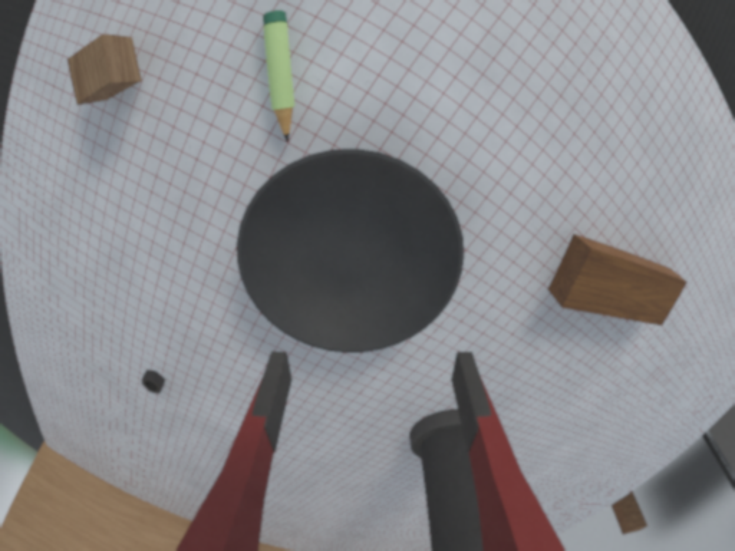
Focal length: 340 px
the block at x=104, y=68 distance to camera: 14.8 cm
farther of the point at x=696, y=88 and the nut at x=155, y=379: The nut at x=155, y=379
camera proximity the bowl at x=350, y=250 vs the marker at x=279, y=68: The marker
